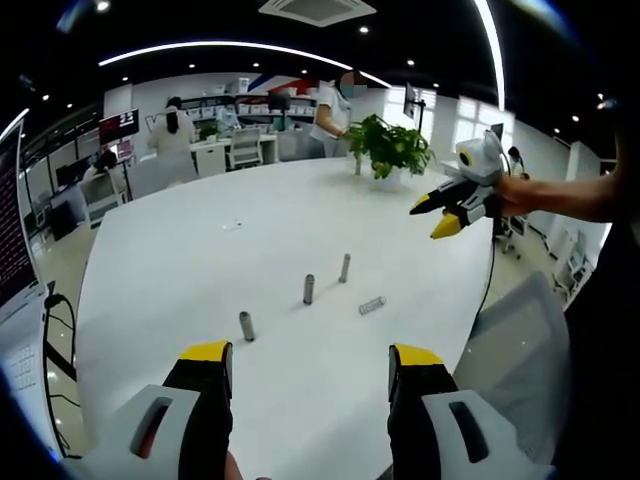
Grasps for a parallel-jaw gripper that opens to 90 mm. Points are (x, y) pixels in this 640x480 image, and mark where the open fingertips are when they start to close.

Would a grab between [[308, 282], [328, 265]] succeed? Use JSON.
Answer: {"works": false, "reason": "misses"}

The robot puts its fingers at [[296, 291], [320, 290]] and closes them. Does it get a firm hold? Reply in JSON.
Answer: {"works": true}

